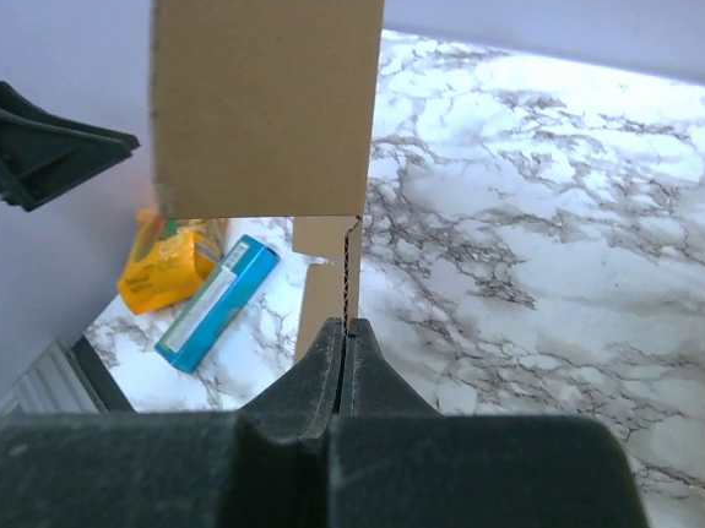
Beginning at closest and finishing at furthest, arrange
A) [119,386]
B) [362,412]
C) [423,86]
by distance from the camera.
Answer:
[362,412] < [119,386] < [423,86]

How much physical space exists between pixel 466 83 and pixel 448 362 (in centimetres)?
41.4

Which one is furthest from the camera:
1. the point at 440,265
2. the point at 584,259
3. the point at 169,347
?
the point at 169,347

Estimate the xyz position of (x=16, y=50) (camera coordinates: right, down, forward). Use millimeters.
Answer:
(-403, -256, 586)

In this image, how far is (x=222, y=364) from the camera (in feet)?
1.998

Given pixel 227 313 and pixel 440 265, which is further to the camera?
pixel 227 313

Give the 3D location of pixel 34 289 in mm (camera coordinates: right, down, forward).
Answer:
(-467, 38, 716)

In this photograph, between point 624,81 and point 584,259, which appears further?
point 624,81

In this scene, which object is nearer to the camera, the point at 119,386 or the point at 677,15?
the point at 677,15

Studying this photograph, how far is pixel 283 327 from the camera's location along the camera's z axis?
0.598 m

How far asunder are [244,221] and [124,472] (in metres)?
0.717

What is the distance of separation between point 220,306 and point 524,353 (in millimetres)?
369

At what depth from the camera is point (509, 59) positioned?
672 mm

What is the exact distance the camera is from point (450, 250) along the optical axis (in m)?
0.552

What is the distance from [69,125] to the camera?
0.438 metres

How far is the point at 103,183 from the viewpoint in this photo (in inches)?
28.06

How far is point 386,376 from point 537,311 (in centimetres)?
42.0

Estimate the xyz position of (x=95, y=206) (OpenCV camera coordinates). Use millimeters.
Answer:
(-379, -85, 718)

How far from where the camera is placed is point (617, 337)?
431mm

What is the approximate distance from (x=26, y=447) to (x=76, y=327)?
2.845 ft

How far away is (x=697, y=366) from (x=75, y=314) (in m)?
0.824

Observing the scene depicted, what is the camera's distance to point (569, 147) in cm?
55.6

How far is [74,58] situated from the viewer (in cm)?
62.6
